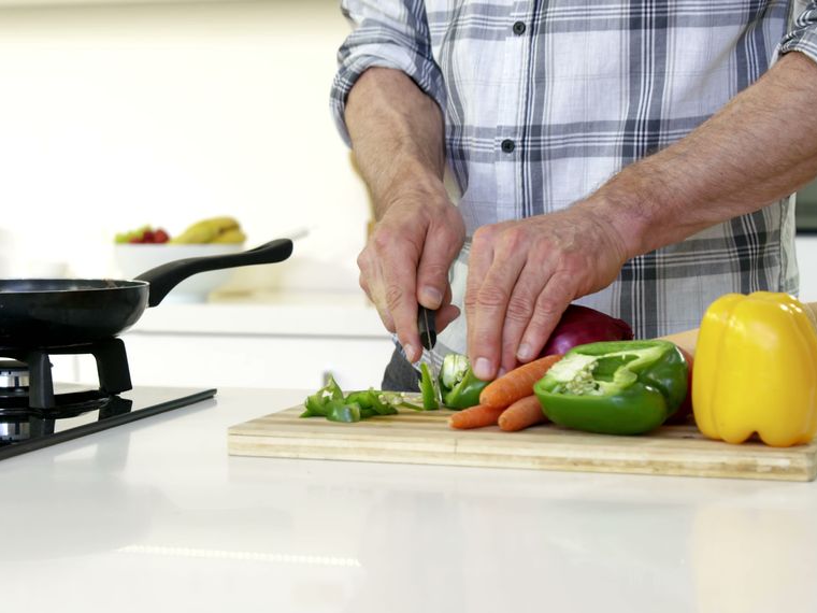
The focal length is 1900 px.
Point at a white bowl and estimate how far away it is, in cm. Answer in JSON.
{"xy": [169, 253], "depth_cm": 294.8}
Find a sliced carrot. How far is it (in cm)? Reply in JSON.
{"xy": [517, 383], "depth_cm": 135.5}
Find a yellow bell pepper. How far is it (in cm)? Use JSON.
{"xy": [758, 370], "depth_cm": 126.9}
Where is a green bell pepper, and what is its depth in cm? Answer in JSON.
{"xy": [614, 387], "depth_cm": 127.3}
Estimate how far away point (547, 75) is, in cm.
179.2
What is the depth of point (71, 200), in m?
3.381
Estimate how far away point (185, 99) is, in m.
3.314
